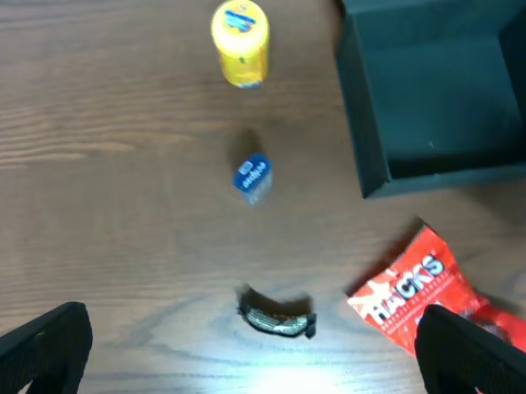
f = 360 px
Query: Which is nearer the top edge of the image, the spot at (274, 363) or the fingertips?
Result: the fingertips
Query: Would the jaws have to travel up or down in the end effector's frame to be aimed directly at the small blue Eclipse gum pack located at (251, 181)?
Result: down
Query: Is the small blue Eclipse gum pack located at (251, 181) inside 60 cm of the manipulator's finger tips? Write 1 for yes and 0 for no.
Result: 1
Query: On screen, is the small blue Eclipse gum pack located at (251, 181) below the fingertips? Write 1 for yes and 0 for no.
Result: 0
